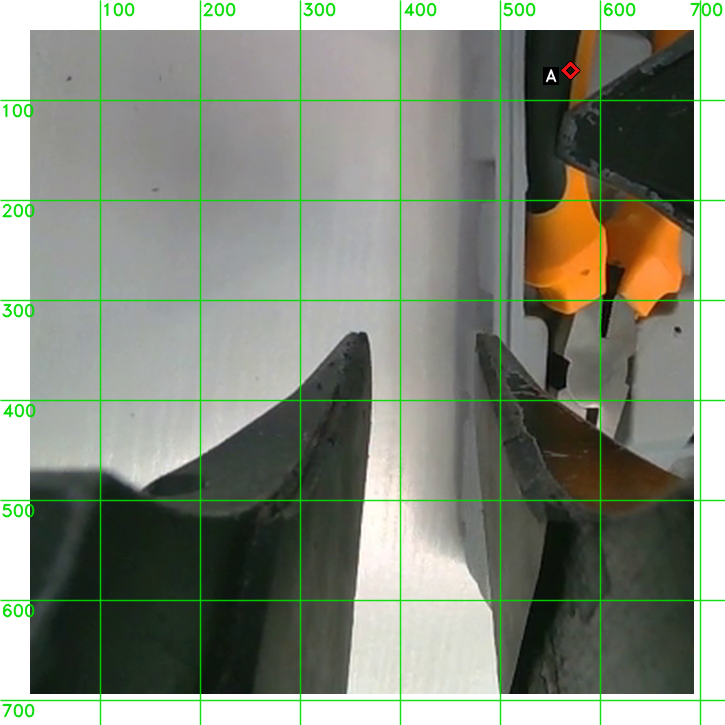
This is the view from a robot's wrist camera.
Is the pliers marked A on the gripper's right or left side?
right

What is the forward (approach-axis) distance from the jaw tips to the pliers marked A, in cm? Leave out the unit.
7

